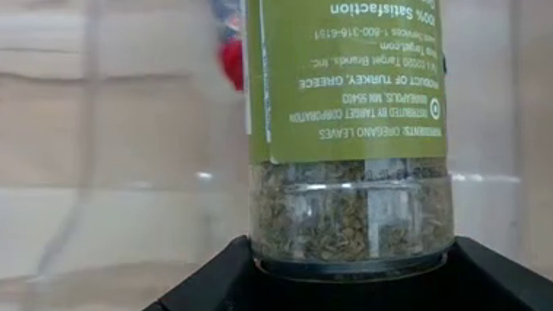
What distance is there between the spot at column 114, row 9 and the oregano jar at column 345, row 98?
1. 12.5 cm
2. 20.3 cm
2. 20.3 cm
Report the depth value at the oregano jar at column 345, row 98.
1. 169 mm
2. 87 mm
2. 87 mm
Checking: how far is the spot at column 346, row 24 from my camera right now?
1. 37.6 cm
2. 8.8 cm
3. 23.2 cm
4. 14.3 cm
2. 8.8 cm
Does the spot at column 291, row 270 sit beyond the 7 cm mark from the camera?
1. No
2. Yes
2. Yes
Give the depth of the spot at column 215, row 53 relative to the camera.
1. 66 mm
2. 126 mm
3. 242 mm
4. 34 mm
3. 242 mm
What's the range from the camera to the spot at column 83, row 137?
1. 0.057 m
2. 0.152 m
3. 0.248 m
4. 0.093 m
3. 0.248 m
